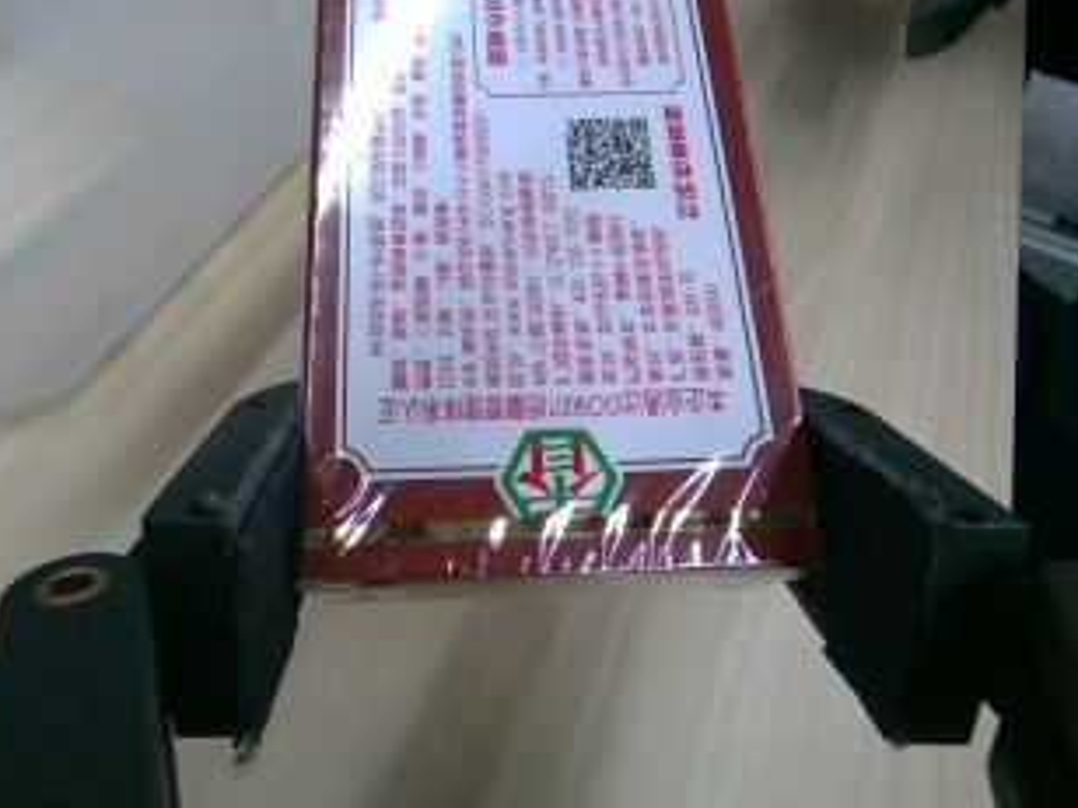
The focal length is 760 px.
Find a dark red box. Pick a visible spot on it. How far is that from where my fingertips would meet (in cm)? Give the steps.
Where the fingertips would meet: pixel (540, 439), depth: about 11.4 cm
Dark red box: pixel (547, 267), depth: about 9.2 cm
Ahead = object depth - fingertip depth = 9.2 - 11.4 = -2.2 cm
Right of the fingertips: about -0.1 cm
Down from the fingertips: about -2.2 cm
Distance = sqrt(ahead^2 + right^2 + down^2) = sqrt((-2.2)^2 + (-0.1)^2 + (-2.2)^2) = 3.1 cm
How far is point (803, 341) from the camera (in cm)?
21.5
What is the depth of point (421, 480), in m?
0.084
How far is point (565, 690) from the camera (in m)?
0.155
